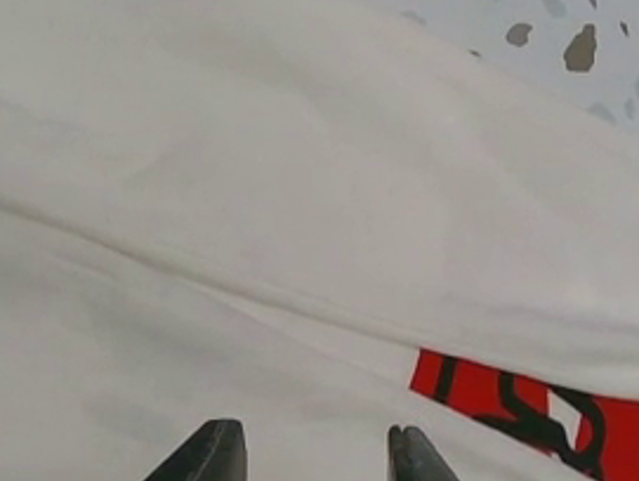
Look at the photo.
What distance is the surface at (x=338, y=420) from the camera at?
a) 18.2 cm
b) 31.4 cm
b
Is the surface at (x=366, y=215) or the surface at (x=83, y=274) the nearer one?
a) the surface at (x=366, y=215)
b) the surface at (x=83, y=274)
b
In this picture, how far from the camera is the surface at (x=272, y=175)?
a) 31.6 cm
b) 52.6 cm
a
